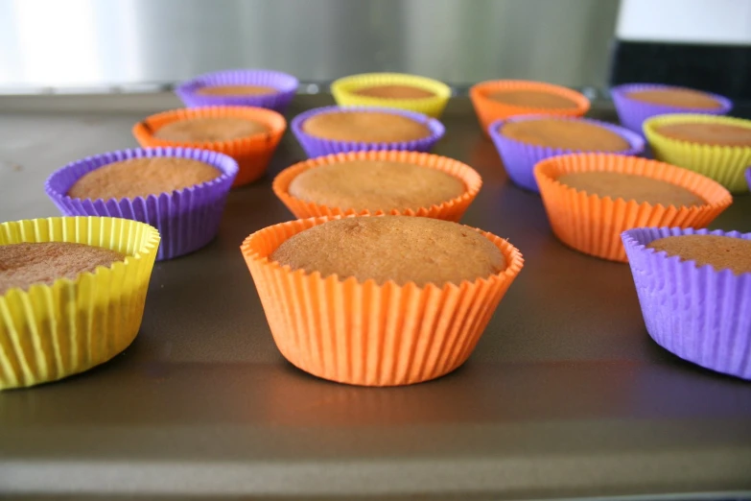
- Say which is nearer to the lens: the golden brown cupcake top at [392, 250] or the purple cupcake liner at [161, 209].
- The golden brown cupcake top
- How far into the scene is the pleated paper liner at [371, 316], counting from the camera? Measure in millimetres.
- Approx. 265mm
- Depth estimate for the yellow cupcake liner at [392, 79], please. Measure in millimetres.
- Approx. 560mm
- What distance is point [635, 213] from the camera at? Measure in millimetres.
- Approx. 344mm
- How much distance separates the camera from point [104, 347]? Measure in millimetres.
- Approx. 281mm
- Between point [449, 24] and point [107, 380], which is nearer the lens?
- Point [107, 380]
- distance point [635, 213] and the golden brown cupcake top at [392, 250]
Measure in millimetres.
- Approx. 105mm
